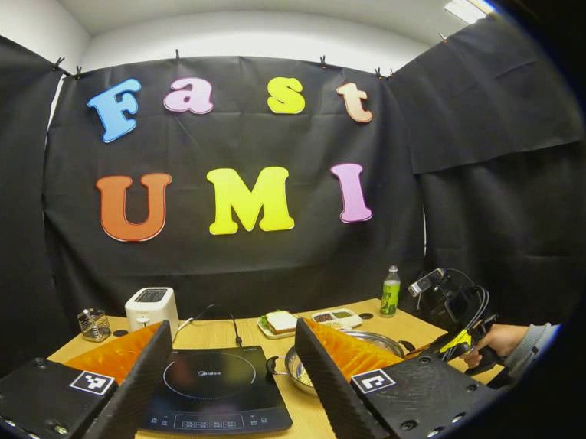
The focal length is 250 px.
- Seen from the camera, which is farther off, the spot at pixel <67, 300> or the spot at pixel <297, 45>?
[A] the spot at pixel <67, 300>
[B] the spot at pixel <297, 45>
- B
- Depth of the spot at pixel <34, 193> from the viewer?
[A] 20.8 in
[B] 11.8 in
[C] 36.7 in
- A
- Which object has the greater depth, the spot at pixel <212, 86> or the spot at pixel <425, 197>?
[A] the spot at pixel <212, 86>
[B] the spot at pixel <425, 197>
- B
